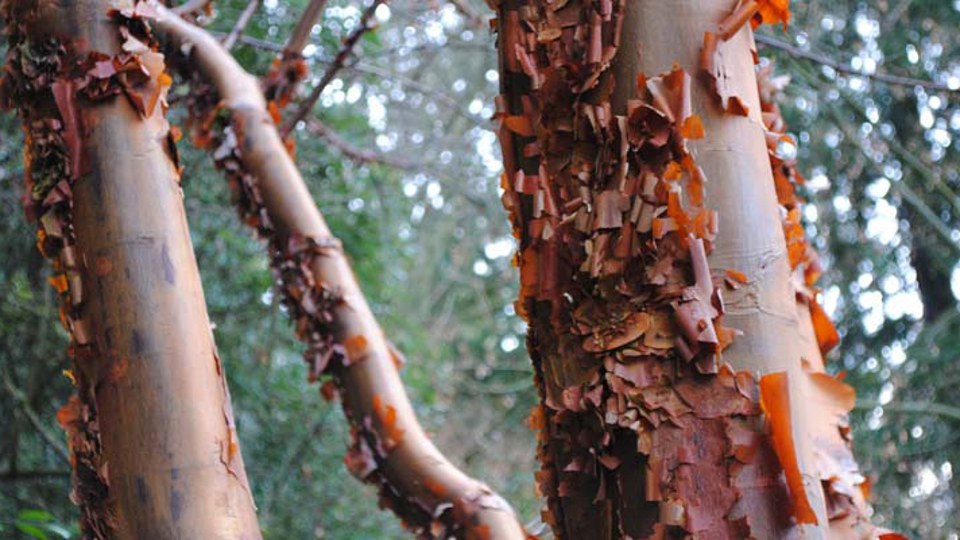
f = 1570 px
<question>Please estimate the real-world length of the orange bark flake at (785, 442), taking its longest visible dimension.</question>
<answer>72 millimetres, roughly.</answer>
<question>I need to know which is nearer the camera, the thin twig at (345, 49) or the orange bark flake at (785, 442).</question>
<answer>I'd say the orange bark flake.</answer>
